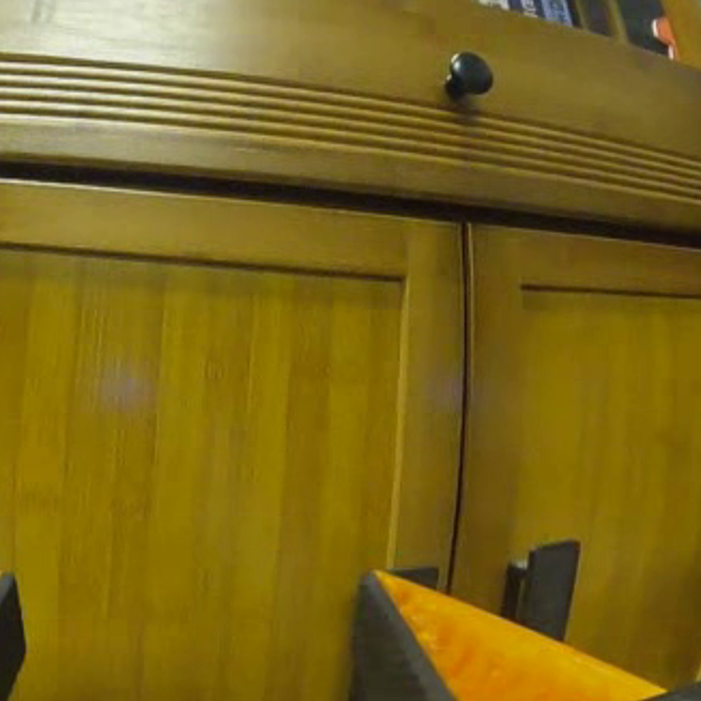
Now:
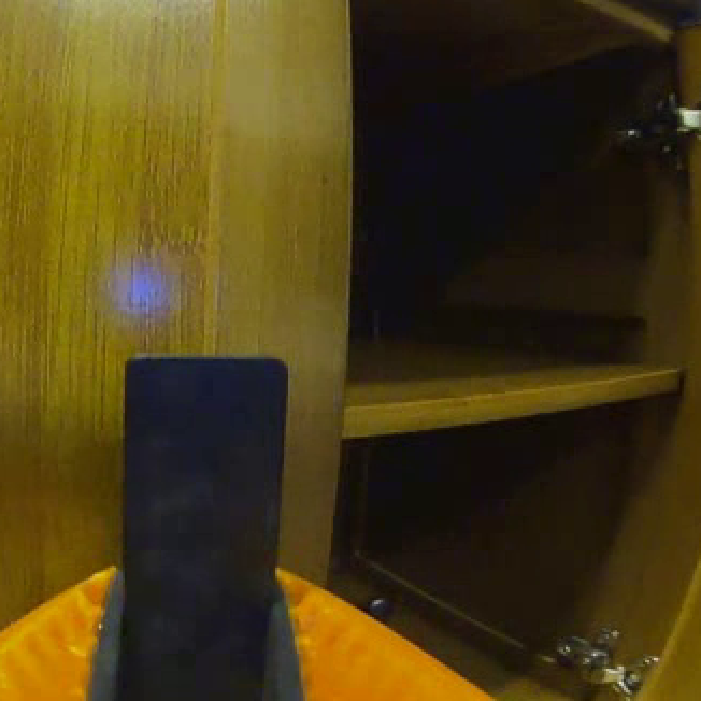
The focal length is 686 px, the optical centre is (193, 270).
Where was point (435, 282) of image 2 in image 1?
hidden
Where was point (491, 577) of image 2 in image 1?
hidden
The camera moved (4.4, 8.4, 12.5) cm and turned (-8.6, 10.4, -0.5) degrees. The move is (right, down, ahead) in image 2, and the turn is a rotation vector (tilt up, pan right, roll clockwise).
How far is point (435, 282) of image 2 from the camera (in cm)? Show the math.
In image 1: hidden, so can't triangulate
Depth by eye ≈ 49.2 cm
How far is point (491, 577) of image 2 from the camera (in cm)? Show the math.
In image 1: hidden, so can't triangulate
Depth by eye ≈ 39.2 cm
